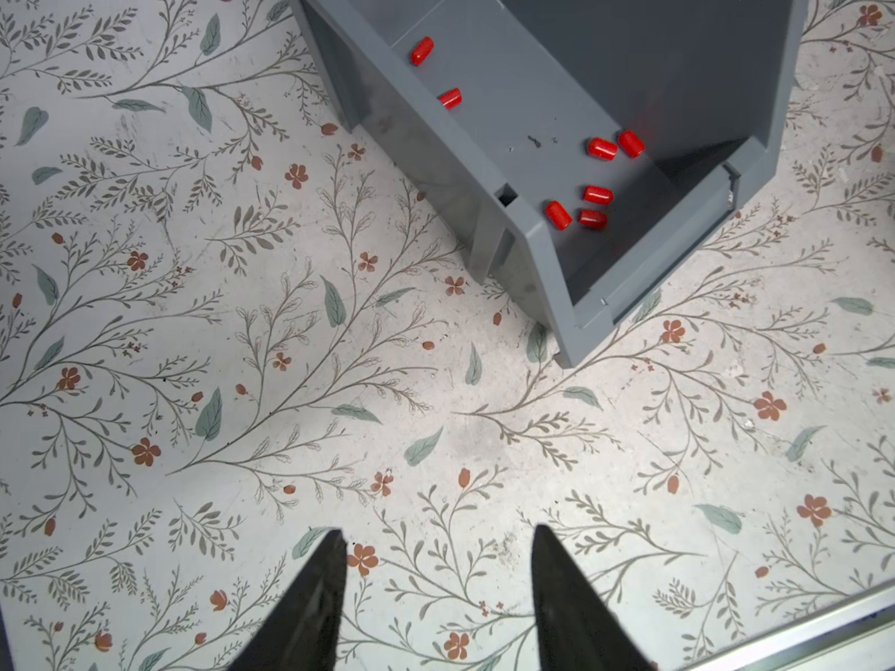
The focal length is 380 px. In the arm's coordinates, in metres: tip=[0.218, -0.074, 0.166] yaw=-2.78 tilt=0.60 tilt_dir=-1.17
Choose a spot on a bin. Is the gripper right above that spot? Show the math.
Bin: pixel (533, 261)
Spot straight below the gripper: (438, 448)
Gap right in the image ≈ 0.040 m
Gap up in the image ≈ 0.084 m
Image right, in the arm's axes = (cos(yaw), sin(yaw)) = (cos(-2.78), sin(-2.78)) = (-0.935, -0.354)
Image up, in the arm's axes = (-sin(yaw), cos(yaw)) = (0.354, -0.935)
Move = gap right * image right + gap up * image up = 0.040 * (-0.935, -0.354) + 0.084 * (0.354, -0.935) = (-0.008, -0.093) m
Goal = tip + move = (0.218, -0.074) + (-0.008, -0.093) = (0.210, -0.167) m
Distance to move = sqrt((-0.008)^2 + (-0.093)^2) = 0.093 m
Lined up (within 0.02 m)? 0.093 >= 0.02, so no
